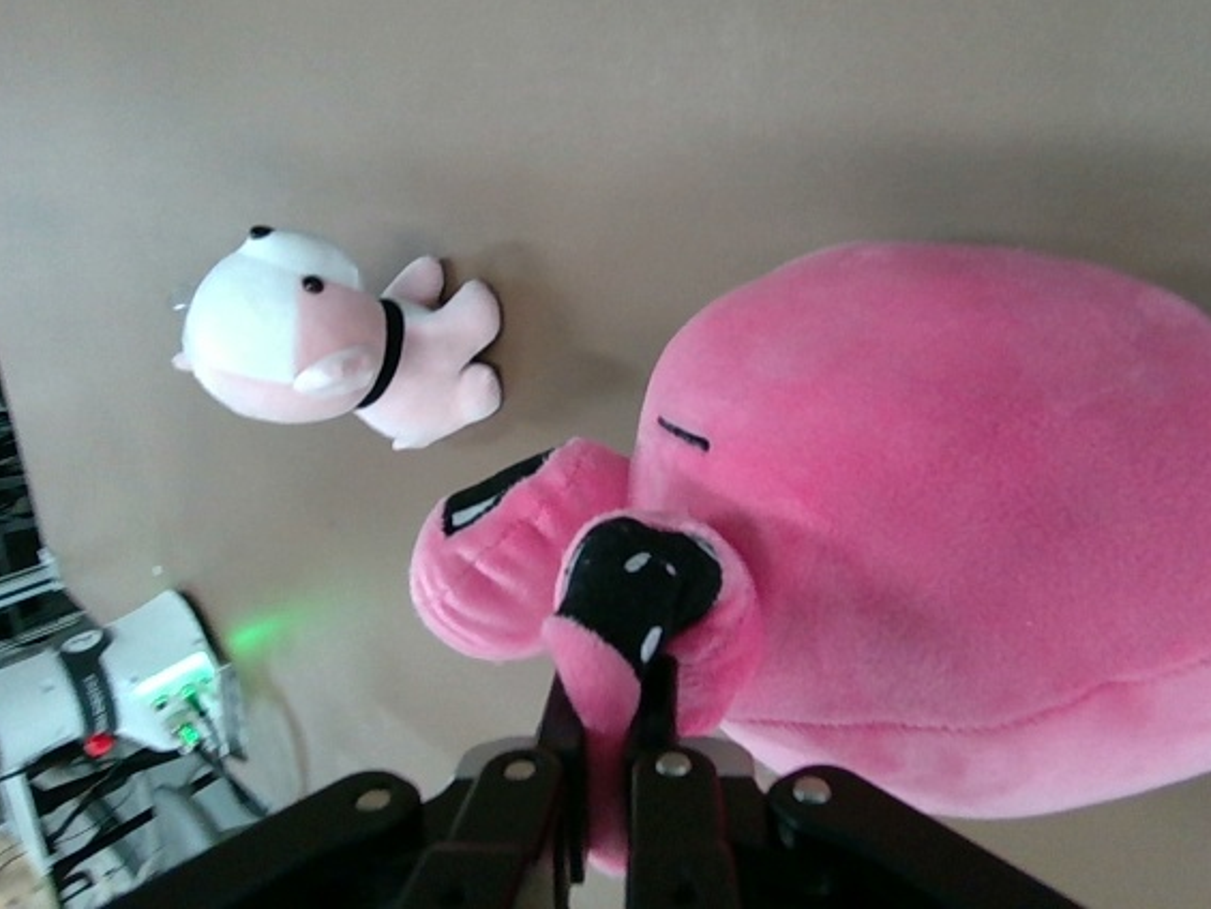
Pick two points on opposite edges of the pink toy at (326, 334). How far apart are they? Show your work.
Actual span ≈ 17.7 cm
Edge pixels: (192, 305), (491, 370)
Apparent span = √((491 - 192)² + (370 - 305)²) = 306 px
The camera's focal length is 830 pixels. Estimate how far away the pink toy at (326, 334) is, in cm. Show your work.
Depth = focal length · actual span / apparent span = 830 · 17.7 / 306 = 48.0 cm
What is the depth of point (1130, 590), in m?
0.163
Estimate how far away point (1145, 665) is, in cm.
16.3
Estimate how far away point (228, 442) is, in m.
0.885
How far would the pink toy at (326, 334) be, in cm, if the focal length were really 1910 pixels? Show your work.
Depth = focal length · actual span / apparent span = 1910 · 17.7 / 306 = 110.5 cm
